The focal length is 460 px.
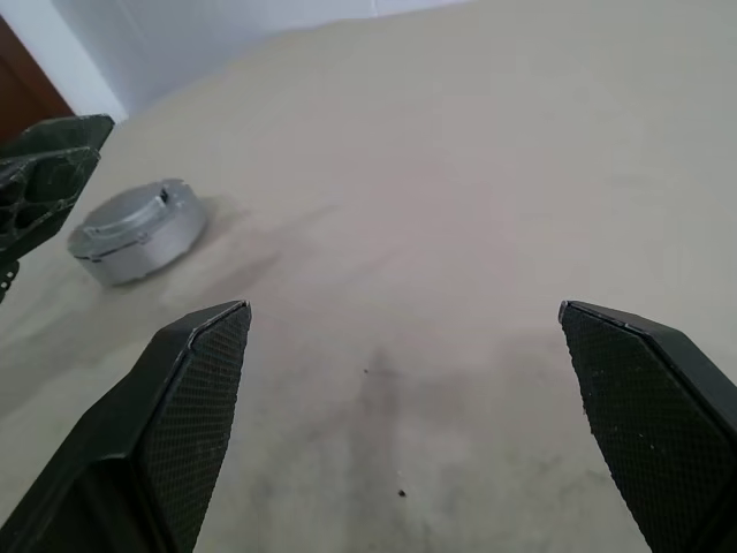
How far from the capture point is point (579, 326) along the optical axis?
0.310 feet

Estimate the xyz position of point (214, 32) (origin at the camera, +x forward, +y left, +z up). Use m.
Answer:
(0.875, 0.288, 0.474)

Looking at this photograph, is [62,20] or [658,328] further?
[62,20]

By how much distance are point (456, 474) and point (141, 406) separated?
4.15 inches

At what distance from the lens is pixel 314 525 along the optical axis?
0.456ft

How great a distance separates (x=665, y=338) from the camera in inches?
2.88

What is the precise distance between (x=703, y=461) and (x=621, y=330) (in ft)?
0.079

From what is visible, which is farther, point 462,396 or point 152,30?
point 152,30

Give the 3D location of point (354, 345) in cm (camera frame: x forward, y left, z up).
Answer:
(19.1, 0.4, -2.8)

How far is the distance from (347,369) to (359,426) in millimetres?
28

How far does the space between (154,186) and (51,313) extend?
106mm

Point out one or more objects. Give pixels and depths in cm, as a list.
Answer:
- closed silvery housing (138, 230): 26.3 cm

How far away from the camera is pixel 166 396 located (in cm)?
6.4

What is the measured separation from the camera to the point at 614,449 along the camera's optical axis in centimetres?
8.2

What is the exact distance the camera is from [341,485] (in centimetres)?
14.5

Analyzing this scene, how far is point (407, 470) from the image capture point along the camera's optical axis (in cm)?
14.3

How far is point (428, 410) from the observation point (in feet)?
0.516

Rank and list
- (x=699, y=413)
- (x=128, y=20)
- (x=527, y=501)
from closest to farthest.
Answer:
(x=699, y=413) < (x=527, y=501) < (x=128, y=20)
